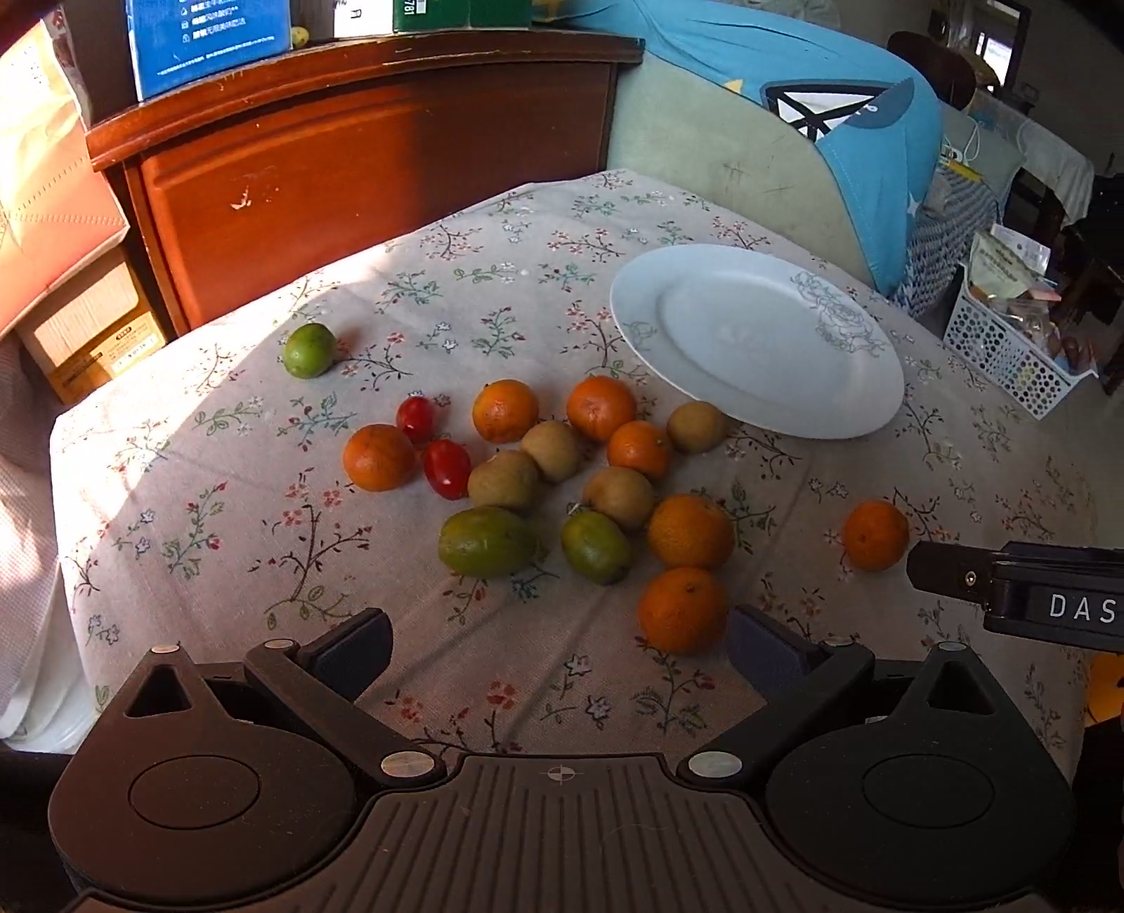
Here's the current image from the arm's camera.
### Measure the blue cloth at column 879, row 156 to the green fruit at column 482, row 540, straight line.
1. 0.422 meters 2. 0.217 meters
1.

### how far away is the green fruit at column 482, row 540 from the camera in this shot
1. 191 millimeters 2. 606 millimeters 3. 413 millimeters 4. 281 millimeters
1.

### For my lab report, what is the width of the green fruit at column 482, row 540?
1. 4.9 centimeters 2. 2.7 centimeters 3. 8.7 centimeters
2.

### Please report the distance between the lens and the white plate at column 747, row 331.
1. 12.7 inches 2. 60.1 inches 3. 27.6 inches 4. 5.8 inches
1.

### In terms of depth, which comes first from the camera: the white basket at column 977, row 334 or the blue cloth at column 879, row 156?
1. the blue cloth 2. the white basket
1.

